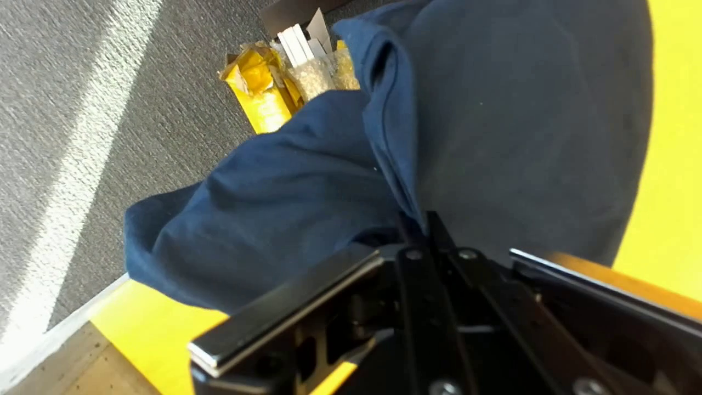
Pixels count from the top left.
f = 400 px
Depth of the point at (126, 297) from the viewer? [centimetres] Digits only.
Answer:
30.8
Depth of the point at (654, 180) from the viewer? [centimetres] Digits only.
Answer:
30.6
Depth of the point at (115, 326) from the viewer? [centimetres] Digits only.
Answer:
31.2
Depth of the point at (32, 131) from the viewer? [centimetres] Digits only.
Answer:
102.0
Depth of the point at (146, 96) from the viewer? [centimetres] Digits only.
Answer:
101.1
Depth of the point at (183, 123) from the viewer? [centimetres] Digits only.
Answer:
102.4
